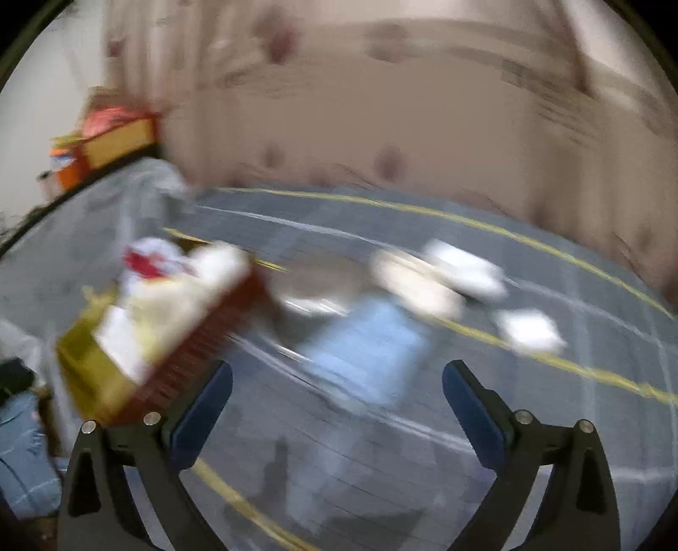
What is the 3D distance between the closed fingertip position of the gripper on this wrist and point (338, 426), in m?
0.077

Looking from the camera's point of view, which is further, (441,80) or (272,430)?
(441,80)

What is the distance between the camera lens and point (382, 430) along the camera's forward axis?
0.166 metres

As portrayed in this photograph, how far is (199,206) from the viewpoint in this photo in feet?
1.831

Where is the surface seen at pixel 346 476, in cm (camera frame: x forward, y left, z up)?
(14.1, -0.7, -12.5)

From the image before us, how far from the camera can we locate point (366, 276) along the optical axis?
0.246 meters

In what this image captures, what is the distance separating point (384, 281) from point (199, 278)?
179mm

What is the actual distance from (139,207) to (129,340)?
75.7 cm

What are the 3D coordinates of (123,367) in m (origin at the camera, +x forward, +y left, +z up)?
(0.186, 0.212, -0.079)

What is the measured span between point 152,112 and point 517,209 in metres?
1.127

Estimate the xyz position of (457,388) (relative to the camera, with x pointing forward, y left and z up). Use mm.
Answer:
(88, -47, -39)

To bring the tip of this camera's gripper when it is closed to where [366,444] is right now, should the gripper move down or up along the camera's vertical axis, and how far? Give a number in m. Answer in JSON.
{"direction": "down", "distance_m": 0.073}

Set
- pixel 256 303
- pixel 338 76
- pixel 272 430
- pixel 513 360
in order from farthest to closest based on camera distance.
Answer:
pixel 338 76, pixel 256 303, pixel 513 360, pixel 272 430

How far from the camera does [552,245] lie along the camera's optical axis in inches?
12.36

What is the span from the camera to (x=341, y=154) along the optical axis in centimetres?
46.9

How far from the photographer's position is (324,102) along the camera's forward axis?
0.408 m

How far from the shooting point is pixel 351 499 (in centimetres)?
12.8

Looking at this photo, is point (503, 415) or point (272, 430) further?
point (272, 430)

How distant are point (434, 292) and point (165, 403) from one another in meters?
0.239

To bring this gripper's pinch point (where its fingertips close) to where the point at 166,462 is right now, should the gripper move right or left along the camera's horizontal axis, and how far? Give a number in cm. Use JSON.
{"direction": "left", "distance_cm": 4.6}

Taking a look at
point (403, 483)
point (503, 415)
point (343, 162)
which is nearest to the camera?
point (503, 415)

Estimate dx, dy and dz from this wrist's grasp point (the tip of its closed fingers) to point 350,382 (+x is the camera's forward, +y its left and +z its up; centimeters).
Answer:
(4.2, -0.8, -2.8)

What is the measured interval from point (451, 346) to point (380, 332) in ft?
0.250

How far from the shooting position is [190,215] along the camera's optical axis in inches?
20.57

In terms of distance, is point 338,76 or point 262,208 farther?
point 262,208

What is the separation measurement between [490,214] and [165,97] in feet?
3.313

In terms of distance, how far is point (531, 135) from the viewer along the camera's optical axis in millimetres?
265
